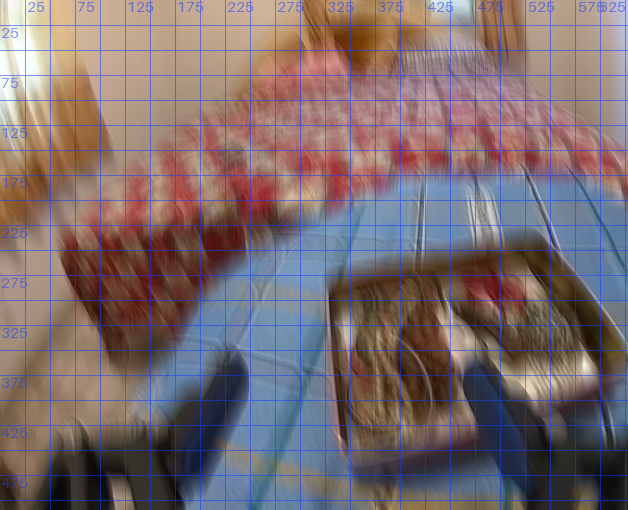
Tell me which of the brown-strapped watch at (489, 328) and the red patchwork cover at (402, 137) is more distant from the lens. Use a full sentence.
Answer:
In terms of distance to the camera, between the brown-strapped watch at (489, 328) and the red patchwork cover at (402, 137) the larger belongs to the red patchwork cover.
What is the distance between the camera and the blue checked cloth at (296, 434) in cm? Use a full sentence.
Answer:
The scene depth at the blue checked cloth at (296, 434) is 20.6 cm.
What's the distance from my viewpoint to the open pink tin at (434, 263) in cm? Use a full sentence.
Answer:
The open pink tin at (434, 263) has a depth from the camera of 26.4 cm.
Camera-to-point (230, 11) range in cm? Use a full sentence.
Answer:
From the viewpoint of this photo, point (230, 11) is 196.0 cm away.
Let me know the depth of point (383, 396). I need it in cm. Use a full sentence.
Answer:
The camera sees point (383, 396) at a depth of 20.0 cm.
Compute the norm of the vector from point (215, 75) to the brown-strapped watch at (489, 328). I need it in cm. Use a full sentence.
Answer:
Measured point to point, point (215, 75) and the brown-strapped watch at (489, 328) are 276.2 cm apart.
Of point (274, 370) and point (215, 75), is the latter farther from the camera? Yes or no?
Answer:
yes
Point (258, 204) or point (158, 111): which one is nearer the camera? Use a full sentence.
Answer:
Depth-wise, of point (258, 204) and point (158, 111), the nearer is point (258, 204).
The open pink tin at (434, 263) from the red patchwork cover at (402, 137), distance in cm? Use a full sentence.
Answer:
As the crow flies, the open pink tin at (434, 263) to the red patchwork cover at (402, 137) is 44.8 cm.
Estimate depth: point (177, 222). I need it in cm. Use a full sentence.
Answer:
Point (177, 222) appears at a camera distance of 63.0 cm.
